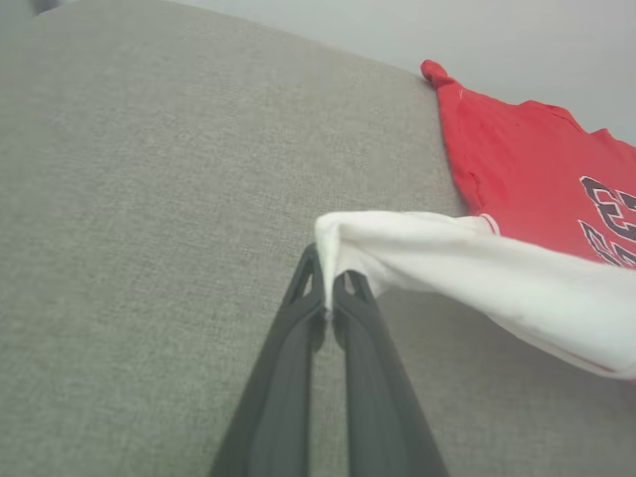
Which sits closer to the camera, pixel x=235, y=98 or pixel x=591, y=148, in this frame? Format: JSON
Answer: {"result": "pixel x=235, y=98"}
Of the two, pixel x=51, y=104 and pixel x=485, y=386, which is closest to the camera? Format: JSON
Answer: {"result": "pixel x=485, y=386"}
Pixel x=34, y=405 and pixel x=14, y=108: distance, in centimeters? No need to be exact. Format: JSON
Answer: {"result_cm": 20}
Compared with pixel x=14, y=108, is pixel x=34, y=405 farther from the camera? Format: JSON
Answer: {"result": false}
In this picture, how far from the camera is pixel x=501, y=140, in centimeters? No need to be exact. Format: JSON
Answer: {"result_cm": 29}
Please estimate how far pixel x=51, y=104 lies from pixel x=485, y=386. Answer in centimeters. No need to be exact. Format: JSON
Answer: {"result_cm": 33}
